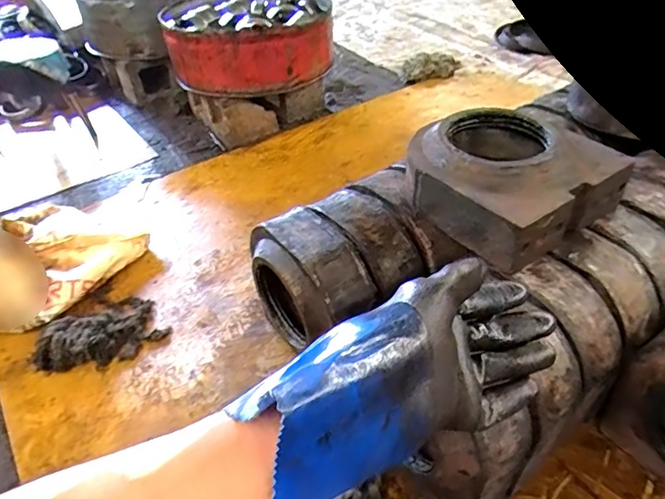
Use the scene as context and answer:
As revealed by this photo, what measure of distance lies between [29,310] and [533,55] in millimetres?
2309

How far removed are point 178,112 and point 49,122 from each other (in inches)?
18.36

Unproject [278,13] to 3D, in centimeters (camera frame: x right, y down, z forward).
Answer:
(-18.9, -83.1, 172.9)

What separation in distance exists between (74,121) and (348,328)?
192.6cm

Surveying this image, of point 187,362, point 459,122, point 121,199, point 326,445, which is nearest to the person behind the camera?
point 326,445

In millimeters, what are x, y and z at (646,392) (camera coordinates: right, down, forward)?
(490, 223, 769)

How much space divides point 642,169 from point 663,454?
1.755 feet

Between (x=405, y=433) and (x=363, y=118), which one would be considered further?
(x=363, y=118)

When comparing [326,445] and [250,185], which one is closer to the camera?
[326,445]

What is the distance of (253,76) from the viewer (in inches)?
61.35

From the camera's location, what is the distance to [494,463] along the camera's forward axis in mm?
631

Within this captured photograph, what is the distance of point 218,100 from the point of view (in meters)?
1.587

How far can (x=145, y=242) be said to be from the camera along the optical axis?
134.5 cm

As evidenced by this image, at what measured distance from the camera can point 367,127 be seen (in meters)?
1.856

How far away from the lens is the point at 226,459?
0.279m

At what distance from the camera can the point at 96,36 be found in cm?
173.4

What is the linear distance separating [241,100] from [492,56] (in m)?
1.422

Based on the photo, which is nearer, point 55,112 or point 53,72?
point 53,72

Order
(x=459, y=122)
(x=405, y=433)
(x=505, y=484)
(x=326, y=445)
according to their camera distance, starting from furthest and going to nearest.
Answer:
(x=459, y=122)
(x=505, y=484)
(x=405, y=433)
(x=326, y=445)

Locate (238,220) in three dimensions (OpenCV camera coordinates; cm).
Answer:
(-27.8, -8.6, 145.9)

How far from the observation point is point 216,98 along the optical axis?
1.581 metres

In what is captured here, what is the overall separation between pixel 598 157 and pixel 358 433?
0.732 metres

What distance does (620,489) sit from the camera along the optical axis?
0.826m
